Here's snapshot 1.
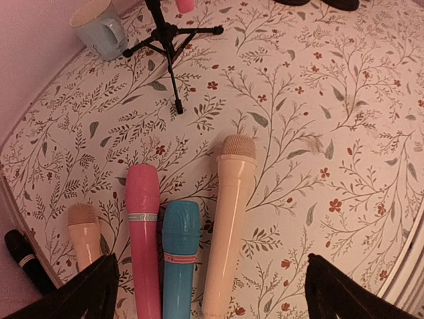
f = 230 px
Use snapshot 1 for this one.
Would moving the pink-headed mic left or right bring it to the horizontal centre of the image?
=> Right
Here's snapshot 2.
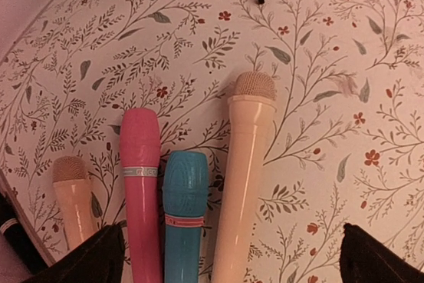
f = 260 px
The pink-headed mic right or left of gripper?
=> Left
